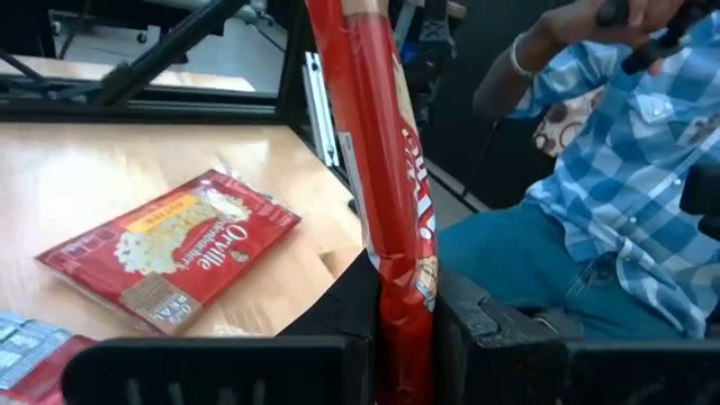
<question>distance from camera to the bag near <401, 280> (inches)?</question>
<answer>Around 2.9 inches</answer>
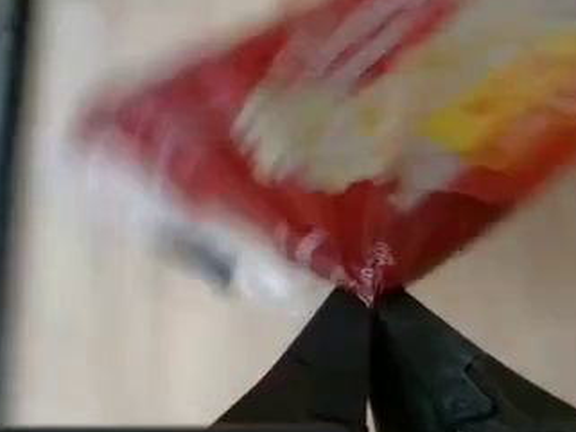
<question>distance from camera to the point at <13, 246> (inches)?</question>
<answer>Around 16.9 inches</answer>
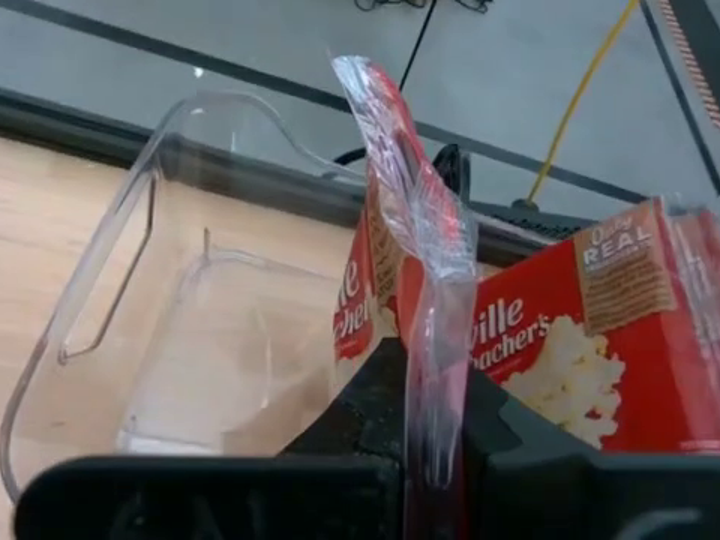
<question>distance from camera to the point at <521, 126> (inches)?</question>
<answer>Around 76.1 inches</answer>
